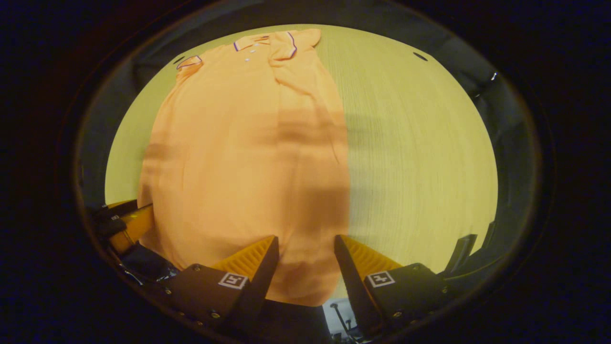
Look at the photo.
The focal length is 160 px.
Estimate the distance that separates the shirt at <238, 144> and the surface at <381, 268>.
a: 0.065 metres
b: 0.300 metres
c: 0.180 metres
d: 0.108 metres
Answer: c
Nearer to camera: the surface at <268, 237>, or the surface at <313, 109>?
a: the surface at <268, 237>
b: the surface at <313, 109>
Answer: a
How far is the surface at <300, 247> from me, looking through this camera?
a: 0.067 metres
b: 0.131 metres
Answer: b
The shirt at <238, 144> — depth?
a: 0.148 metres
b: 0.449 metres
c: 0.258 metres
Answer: a
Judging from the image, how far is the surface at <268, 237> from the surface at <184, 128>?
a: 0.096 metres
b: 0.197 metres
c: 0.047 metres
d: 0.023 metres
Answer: b
